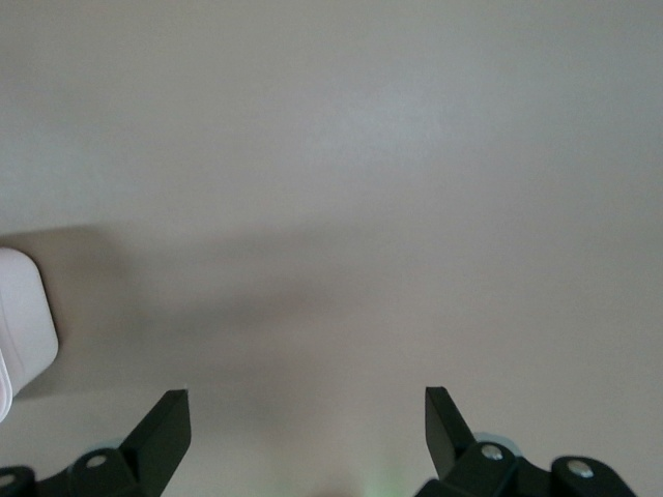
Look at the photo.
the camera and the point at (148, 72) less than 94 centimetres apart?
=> yep
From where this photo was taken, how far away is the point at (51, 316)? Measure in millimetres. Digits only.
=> 604
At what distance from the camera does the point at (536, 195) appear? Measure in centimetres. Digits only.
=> 57.6
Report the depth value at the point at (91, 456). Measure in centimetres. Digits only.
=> 10.9
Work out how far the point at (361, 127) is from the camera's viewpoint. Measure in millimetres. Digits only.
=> 558
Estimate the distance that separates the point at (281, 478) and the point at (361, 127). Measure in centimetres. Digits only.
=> 58.1
